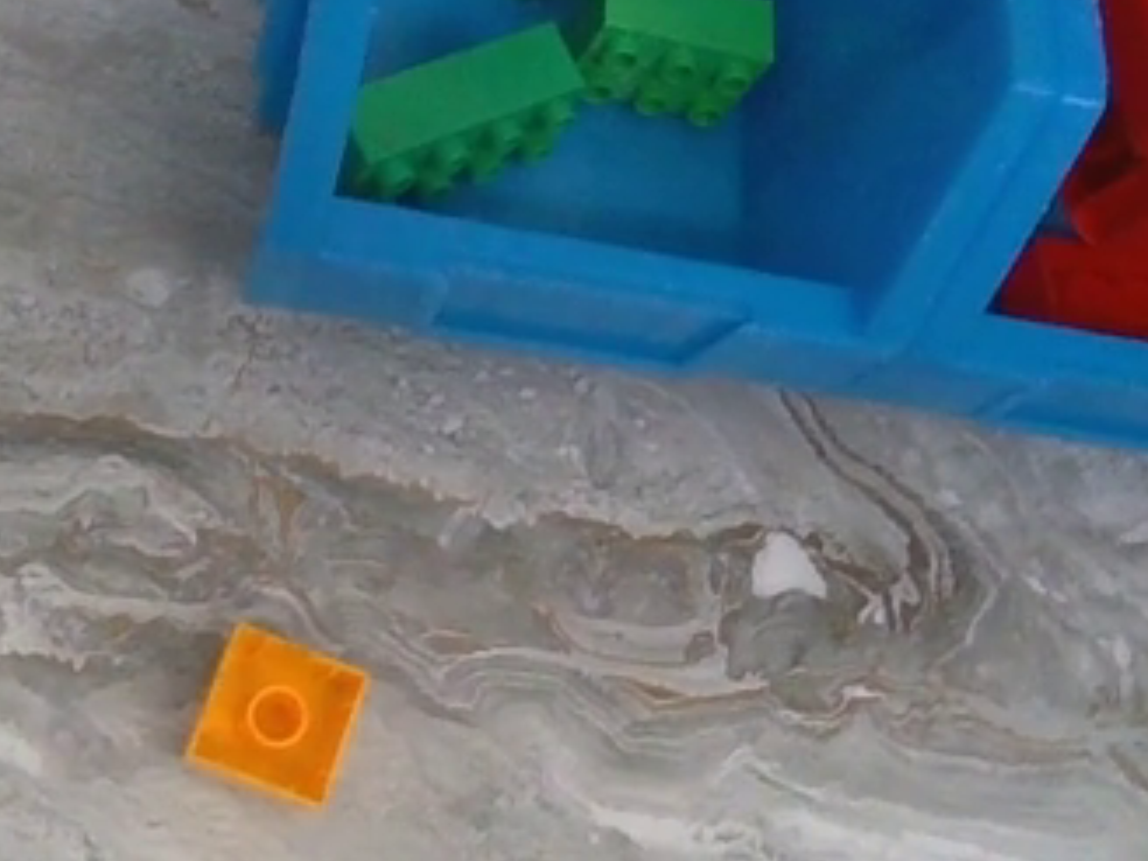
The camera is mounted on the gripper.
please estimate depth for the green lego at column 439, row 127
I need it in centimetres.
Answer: 32.9 centimetres
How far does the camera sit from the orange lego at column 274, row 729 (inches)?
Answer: 11.8 inches
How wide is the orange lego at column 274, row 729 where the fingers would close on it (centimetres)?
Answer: 3.1 centimetres
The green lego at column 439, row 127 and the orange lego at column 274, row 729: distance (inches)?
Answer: 5.8 inches
